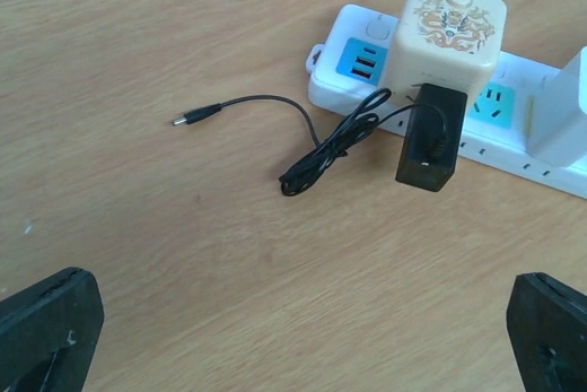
Gripper stays still; the cream cube adapter at x=449, y=29 moves. Left or right in the image to align?
Options: right | left

left

The small black adapter at x=427, y=162 won't move. To reach it, does the cream cube adapter at x=449, y=29 go up or down in the image?
Options: down | up

down

Does going left move the gripper toward the small black adapter at x=427, y=162?
Options: No | Yes

No

If the fingertips moved straight toward the white charger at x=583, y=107 and could travel 400 mm, would they reach it?
Options: No | Yes

Yes

